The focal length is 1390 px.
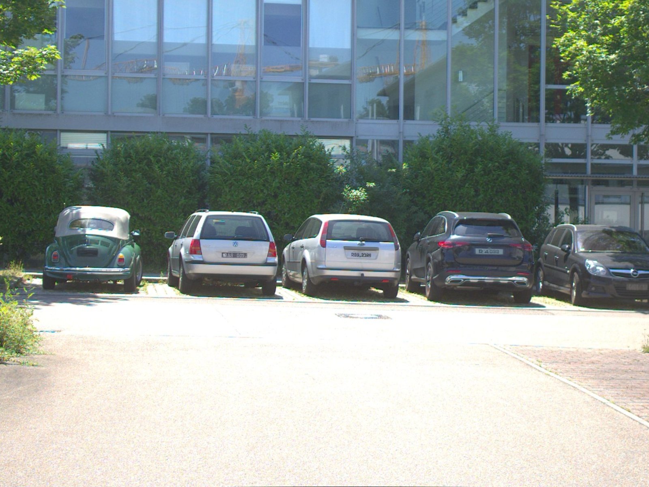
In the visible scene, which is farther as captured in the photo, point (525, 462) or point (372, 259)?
point (372, 259)

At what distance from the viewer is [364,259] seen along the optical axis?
2462cm

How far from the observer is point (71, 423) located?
394 inches

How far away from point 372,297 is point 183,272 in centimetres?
415

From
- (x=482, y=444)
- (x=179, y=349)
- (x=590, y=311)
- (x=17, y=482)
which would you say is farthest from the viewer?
(x=590, y=311)

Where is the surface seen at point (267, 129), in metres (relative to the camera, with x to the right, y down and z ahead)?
(-1.39, -2.78, 34.07)

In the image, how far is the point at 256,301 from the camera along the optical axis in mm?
23017

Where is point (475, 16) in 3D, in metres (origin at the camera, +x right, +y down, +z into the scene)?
(3.80, -5.70, 34.97)

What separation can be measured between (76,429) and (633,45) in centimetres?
1998

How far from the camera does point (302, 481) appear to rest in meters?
7.93

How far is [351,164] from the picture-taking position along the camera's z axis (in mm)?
30035

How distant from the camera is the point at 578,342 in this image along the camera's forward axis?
18444 millimetres

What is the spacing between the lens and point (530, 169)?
30902mm

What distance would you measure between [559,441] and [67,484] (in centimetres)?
347

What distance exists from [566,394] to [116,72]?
2349cm

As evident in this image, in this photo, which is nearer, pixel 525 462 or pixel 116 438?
pixel 525 462

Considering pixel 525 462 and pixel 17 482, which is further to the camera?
pixel 525 462

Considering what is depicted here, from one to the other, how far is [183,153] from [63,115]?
13.5ft

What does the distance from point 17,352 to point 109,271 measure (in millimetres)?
9923

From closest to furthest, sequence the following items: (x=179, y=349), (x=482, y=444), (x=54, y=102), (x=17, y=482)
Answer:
(x=17, y=482) → (x=482, y=444) → (x=179, y=349) → (x=54, y=102)

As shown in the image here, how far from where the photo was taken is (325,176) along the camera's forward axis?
99.6 ft

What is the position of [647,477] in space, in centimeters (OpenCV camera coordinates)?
(192, 139, 825)

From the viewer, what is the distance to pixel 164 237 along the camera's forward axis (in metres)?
30.6
